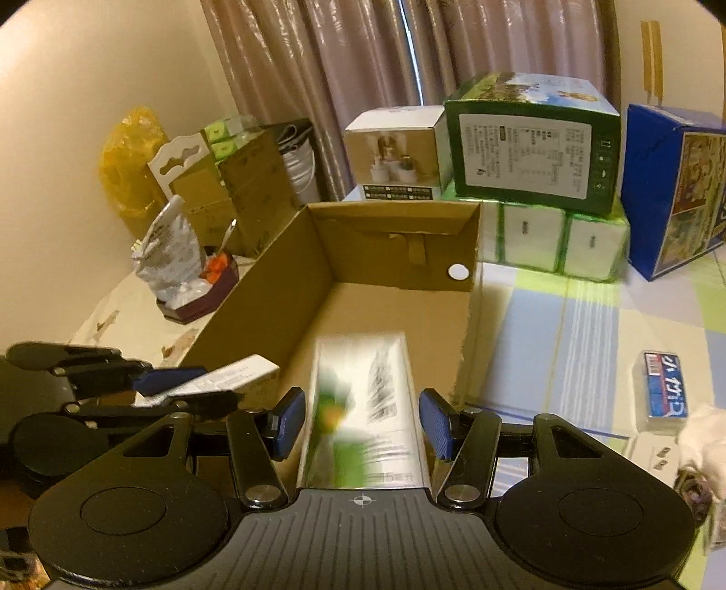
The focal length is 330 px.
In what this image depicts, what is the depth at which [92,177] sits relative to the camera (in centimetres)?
105.8

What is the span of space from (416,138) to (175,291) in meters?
0.912

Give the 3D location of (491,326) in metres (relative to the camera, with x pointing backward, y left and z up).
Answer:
(-0.370, -0.148, -0.016)

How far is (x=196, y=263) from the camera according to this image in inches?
41.17

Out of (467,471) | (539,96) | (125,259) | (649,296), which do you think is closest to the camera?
(467,471)

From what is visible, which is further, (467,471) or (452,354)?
(452,354)

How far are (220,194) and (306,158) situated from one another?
546 millimetres

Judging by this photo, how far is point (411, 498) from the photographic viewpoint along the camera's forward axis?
0.186 feet

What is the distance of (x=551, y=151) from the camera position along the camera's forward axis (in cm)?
29.6

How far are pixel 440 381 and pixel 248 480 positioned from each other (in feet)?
0.969

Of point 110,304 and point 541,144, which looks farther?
point 110,304

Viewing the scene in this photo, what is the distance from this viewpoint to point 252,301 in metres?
0.328

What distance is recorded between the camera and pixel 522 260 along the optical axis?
415 millimetres

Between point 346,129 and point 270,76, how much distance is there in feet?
4.606

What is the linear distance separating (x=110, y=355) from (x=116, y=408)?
2.57 inches

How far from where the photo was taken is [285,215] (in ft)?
4.435

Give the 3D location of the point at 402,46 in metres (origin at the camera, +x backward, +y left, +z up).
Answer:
(-1.030, -0.159, 1.052)

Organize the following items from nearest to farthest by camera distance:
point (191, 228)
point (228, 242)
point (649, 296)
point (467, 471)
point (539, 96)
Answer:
point (467, 471) → point (539, 96) → point (649, 296) → point (191, 228) → point (228, 242)

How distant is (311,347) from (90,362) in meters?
0.271

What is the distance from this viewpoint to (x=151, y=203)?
3.909ft

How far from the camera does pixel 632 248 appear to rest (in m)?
0.359

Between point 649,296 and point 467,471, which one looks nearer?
point 467,471

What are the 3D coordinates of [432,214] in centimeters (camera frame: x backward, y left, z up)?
(-34.4, -7.4, 10.4)
